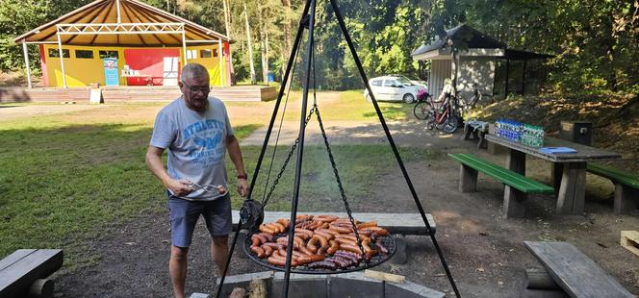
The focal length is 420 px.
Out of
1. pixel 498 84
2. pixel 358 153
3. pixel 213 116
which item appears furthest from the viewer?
pixel 498 84

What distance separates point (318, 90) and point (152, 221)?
28.7 m

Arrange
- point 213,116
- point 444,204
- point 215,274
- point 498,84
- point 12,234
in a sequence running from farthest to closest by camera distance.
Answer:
point 498,84, point 444,204, point 12,234, point 215,274, point 213,116

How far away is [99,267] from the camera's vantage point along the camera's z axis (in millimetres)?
3734

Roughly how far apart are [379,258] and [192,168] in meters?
1.36

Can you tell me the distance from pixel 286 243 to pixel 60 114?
52.2ft

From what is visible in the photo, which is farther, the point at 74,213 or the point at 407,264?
the point at 74,213

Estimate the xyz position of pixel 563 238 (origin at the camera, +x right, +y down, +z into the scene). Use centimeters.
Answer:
(256, 94, 438)

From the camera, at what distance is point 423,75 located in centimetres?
2984

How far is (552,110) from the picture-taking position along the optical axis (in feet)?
41.3

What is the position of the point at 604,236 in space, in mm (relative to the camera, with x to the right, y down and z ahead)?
(3018, 931, 4418)

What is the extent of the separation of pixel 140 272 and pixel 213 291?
0.80 meters

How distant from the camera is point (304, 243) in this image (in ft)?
9.16

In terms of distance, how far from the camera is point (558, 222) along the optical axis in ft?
15.9

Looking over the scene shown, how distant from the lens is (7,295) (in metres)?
2.61

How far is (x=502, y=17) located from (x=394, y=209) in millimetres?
3627

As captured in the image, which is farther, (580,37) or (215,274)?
(580,37)

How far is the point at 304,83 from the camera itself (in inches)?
85.9

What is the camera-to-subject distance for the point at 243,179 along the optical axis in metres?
3.19

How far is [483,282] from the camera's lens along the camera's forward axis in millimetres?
3533

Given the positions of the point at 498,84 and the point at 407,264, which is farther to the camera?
the point at 498,84

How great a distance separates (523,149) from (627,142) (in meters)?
4.70

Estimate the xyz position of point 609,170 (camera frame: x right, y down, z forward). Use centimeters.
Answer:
(375, 28, 540)
